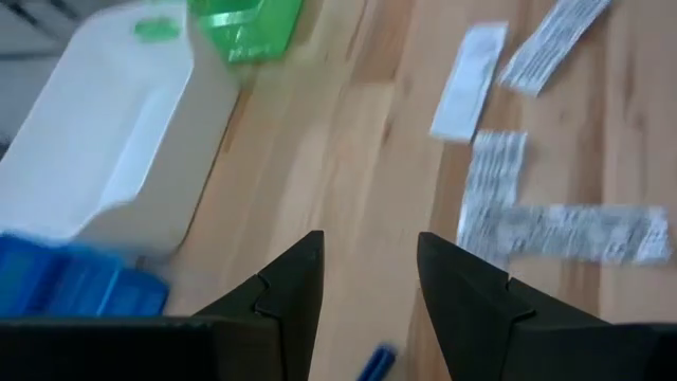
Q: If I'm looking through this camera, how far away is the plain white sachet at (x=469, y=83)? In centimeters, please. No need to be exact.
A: It's about 24 centimetres away.
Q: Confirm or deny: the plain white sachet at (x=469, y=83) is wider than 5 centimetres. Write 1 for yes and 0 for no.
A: 0
